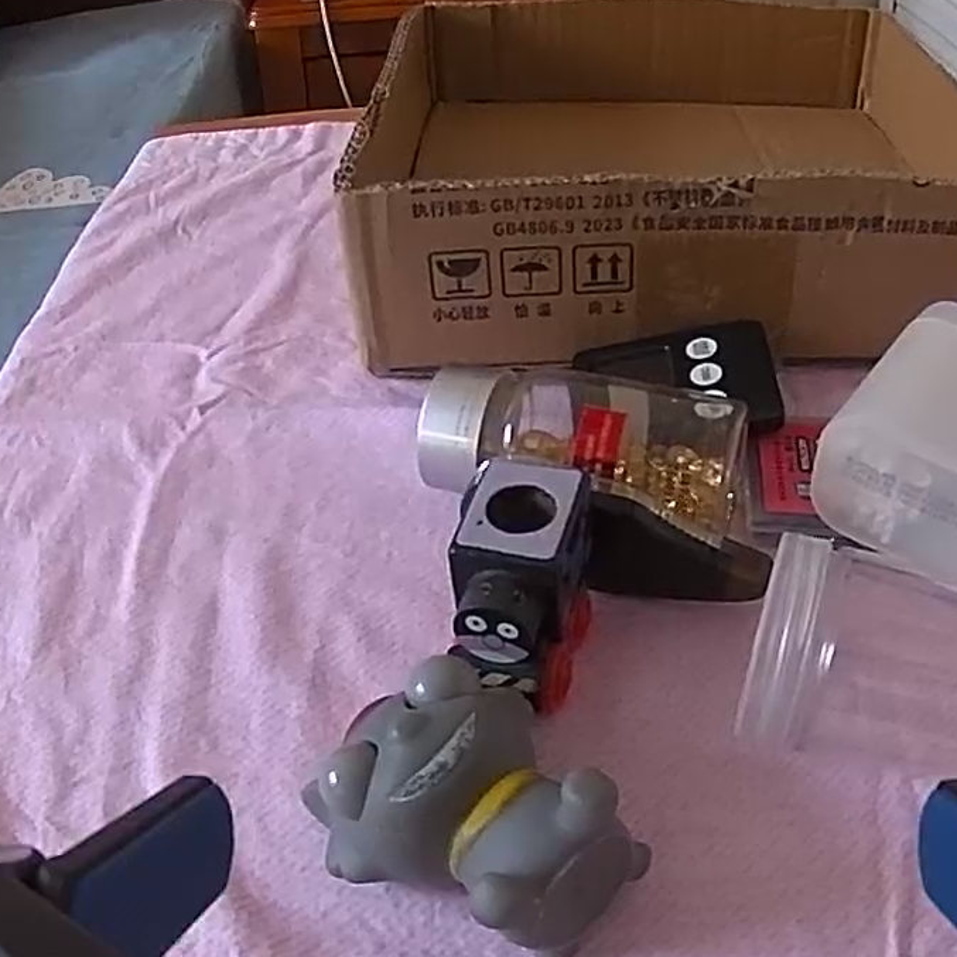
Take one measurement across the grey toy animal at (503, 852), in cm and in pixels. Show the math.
Physical size ≈ 6.8 cm
Opposite edges: (356, 721), (587, 927)
Size in the image = sqrt((587 - 356)^2 + (927 - 721)^2) = 310 px
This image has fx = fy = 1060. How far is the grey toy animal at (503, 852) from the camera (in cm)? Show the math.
Distance from the camera = focal length * physical size / size in the image = 1060 * 6.8 / 310 = 23.3 cm
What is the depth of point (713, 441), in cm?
29.0
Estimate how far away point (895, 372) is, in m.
0.297
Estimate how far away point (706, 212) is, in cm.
33.4
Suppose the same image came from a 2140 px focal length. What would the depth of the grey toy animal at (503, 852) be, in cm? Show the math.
Distance from the camera = focal length * physical size / size in the image = 2140 * 6.8 / 310 = 46.9 cm
